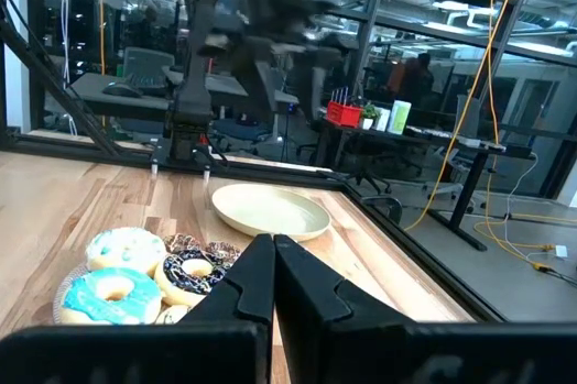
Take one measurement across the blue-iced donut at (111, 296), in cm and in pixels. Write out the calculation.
Real size ≈ 8.0 cm
Edges: (64, 296), (161, 296)
Size in pixels = 161 - 64 = 97 px
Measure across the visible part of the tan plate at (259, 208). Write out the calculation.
Real size ≈ 20.1 cm
Edges: (213, 204), (330, 218)
Size in pixels = √((330 - 213)² + (218 - 204)²) = 118 px
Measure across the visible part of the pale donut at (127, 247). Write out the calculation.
Real size ≈ 8.0 cm
Edges: (87, 246), (165, 253)
Size in pixels = √((165 - 87)² + (253 - 246)²) = 78 px
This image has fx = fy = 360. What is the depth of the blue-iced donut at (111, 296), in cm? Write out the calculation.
Depth = focal length × real size / size in pixels = 360 × 8.0 / 97 = 29.7 cm
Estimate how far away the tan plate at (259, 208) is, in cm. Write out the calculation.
Depth = focal length × real size / size in pixels = 360 × 20.1 / 118 = 61.3 cm
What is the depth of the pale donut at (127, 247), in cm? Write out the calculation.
Depth = focal length × real size / size in pixels = 360 × 8.0 / 78 = 36.9 cm
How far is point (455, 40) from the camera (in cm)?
360.2
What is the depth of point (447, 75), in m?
3.694
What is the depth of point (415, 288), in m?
0.476
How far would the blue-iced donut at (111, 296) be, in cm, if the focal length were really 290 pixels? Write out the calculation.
Depth = focal length × real size / size in pixels = 290 × 8.0 / 97 = 23.9 cm
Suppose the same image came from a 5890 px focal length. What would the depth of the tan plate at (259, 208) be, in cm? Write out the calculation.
Depth = focal length × real size / size in pixels = 5890 × 20.1 / 118 = 1003.3 cm
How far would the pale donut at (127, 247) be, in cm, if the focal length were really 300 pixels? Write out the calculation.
Depth = focal length × real size / size in pixels = 300 × 8.0 / 78 = 30.8 cm
